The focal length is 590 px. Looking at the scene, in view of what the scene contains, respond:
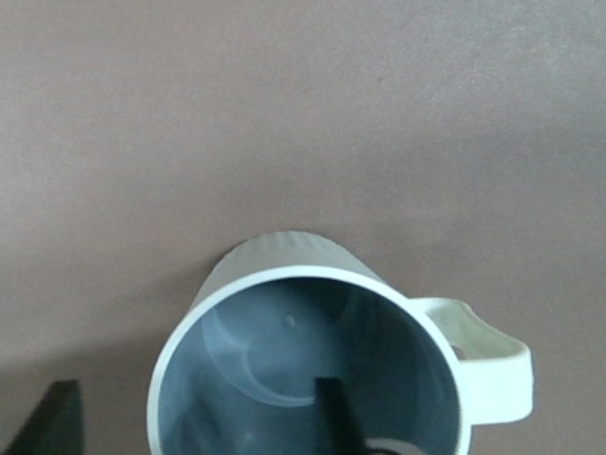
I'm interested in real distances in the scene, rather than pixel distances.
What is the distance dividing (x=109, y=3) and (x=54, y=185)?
78mm

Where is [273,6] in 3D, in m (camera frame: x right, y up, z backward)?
(-0.012, 0.090, -0.234)

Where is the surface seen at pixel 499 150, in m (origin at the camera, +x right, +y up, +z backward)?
(0.079, 0.032, -0.249)

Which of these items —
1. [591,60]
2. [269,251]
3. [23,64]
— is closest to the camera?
[269,251]

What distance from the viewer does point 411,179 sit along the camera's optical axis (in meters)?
0.247

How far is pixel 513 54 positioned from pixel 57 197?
0.195 meters

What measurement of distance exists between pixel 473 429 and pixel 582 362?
0.053 meters

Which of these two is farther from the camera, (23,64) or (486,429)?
(486,429)

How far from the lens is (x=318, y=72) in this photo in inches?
9.41

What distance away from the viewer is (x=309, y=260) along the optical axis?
17.2 centimetres

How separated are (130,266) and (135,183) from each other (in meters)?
0.034

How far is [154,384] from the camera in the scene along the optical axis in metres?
0.149

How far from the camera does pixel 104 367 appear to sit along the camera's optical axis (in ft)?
0.801

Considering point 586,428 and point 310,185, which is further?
point 586,428

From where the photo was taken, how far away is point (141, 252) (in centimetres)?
24.0

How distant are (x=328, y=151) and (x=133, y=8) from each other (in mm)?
99

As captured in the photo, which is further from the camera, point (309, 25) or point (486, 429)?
point (486, 429)

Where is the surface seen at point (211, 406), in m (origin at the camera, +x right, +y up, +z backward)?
(-0.032, -0.062, -0.208)

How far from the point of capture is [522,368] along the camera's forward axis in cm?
17.8

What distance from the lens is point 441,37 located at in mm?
241

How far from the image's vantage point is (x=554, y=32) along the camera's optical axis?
245 millimetres

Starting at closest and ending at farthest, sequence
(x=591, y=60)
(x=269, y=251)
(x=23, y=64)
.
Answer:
(x=269, y=251) → (x=23, y=64) → (x=591, y=60)

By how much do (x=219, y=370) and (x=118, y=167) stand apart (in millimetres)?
91
